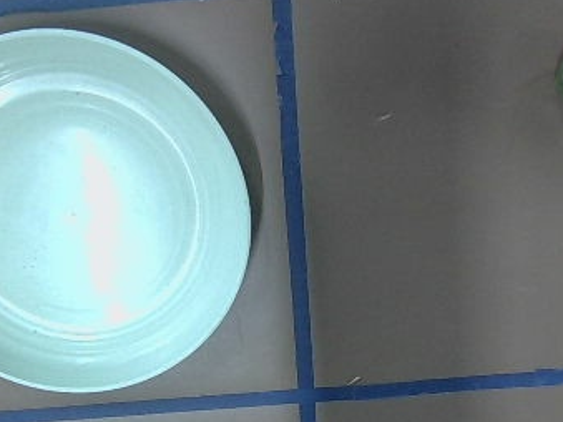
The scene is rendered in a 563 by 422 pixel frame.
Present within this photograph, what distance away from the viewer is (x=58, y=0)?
40.2cm

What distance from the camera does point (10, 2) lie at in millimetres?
402

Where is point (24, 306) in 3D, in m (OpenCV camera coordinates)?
(-0.147, 0.054, 0.436)

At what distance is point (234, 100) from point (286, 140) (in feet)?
0.114

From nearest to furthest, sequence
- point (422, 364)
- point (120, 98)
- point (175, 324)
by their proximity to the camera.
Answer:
point (120, 98) < point (175, 324) < point (422, 364)

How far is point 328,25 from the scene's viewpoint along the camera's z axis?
16.08 inches

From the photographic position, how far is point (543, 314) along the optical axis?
1.491ft

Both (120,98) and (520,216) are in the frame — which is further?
(520,216)

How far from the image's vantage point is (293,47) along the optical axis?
41.1 centimetres

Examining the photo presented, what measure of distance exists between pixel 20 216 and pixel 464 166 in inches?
9.61

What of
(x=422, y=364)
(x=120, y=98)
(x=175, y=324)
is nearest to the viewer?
(x=120, y=98)

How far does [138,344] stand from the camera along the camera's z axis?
0.437 metres

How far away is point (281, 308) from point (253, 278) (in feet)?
0.081

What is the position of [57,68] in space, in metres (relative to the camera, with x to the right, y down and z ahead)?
(-0.114, -0.072, 0.398)

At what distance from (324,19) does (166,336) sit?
19.1cm

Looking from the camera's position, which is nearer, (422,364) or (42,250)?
(42,250)

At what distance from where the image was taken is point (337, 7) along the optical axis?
0.406 metres

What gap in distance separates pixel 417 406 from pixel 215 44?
24.3 cm

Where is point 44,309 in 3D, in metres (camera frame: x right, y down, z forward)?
(-0.136, 0.056, 0.437)

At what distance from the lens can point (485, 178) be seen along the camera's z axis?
43.2cm

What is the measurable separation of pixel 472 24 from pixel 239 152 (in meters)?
0.136

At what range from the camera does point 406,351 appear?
45.9cm

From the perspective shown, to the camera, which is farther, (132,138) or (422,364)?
(422,364)
